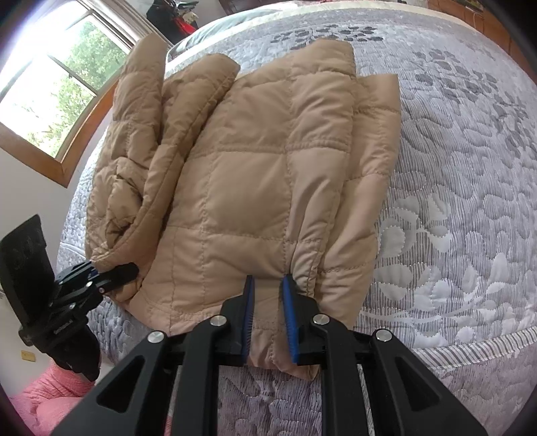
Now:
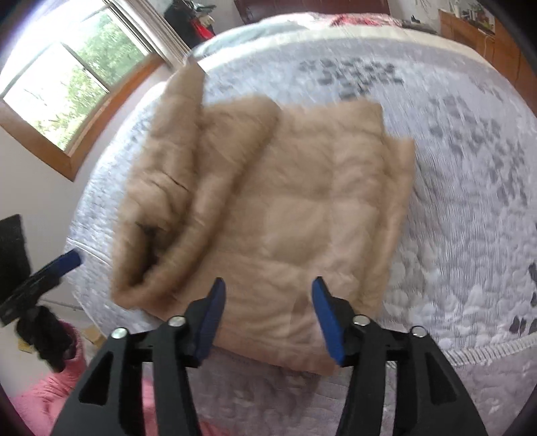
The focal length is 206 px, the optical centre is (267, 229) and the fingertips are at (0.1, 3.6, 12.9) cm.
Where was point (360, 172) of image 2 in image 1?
[322, 111]
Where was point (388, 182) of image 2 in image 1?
[362, 122]
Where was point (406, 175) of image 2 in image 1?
[388, 113]
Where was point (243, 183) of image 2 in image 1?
[191, 147]
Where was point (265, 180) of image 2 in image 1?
[212, 138]
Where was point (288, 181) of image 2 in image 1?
[237, 135]
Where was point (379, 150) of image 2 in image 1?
[346, 86]
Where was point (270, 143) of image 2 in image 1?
[222, 101]
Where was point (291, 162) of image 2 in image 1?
[241, 114]
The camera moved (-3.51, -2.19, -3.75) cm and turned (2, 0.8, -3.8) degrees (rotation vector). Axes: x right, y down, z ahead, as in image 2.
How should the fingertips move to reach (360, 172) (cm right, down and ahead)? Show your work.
Match in image 1: (322, 111)
Lens distortion: too large to triangulate
Depth by eye ≈ 14.2 cm
Right of the camera ≈ 7.1 cm
Down from the camera ≈ -4.4 cm
From the fingertips = (right, down, depth) - fingertips = (7.1, -4.4, 14.2) - (0.1, 3.6, 12.9) = (7.0, -8.0, 1.3) cm
Would the fingertips close on that exact spot? no
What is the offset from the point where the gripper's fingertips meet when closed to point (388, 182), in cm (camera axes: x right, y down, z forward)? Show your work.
Match in image 1: (362, 122)
Lens distortion: too large to triangulate
Depth by eye ≈ 14.6 cm
Right of the camera ≈ 10.0 cm
Down from the camera ≈ -3.8 cm
From the fingertips = (right, down, depth) - fingertips = (10.0, -3.8, 14.6) - (0.1, 3.6, 12.9) = (9.9, -7.4, 1.7) cm
Would the fingertips close on that exact spot? no
